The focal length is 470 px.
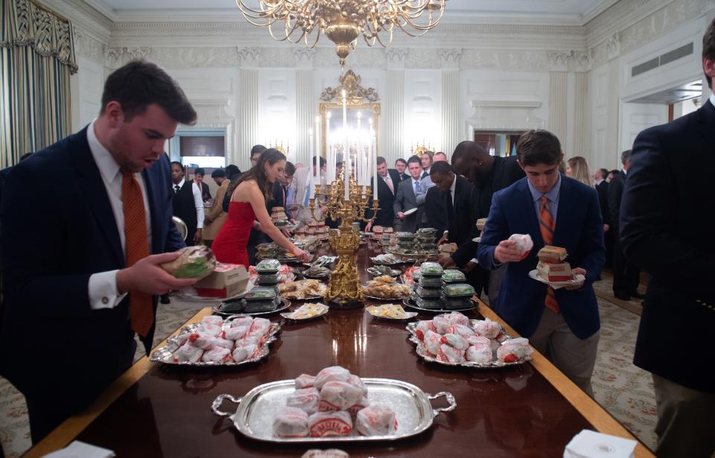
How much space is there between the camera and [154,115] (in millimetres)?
1266

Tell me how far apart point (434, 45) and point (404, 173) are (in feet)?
9.63

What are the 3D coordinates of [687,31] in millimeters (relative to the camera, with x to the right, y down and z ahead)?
(4745, -2841, 6836)

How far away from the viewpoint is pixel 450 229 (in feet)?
12.0

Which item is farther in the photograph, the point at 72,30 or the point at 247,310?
the point at 72,30

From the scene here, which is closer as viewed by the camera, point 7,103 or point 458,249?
point 458,249

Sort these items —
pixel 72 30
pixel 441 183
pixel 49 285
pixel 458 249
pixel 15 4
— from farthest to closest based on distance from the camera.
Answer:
pixel 72 30 > pixel 15 4 > pixel 441 183 > pixel 458 249 > pixel 49 285

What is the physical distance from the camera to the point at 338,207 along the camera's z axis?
215 cm

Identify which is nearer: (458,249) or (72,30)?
(458,249)

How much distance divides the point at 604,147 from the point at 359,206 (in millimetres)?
8598

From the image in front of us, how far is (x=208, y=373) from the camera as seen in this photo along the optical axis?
1.37m

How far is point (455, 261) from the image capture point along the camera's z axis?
3.01m

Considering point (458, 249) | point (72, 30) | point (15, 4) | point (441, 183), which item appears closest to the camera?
point (458, 249)

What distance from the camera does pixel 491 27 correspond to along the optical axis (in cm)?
966

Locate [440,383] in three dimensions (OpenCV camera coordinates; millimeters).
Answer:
(226, 420, 1295)

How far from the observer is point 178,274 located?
117 centimetres

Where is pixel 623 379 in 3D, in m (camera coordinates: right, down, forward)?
(1.89, 1.07, 3.38)

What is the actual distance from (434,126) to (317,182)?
789cm

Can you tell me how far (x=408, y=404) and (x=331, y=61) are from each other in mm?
9291

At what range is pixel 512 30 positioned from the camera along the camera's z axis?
9.67 meters

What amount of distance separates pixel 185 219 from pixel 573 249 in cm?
526

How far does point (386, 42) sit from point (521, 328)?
28.1 ft

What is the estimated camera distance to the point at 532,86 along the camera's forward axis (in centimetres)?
984
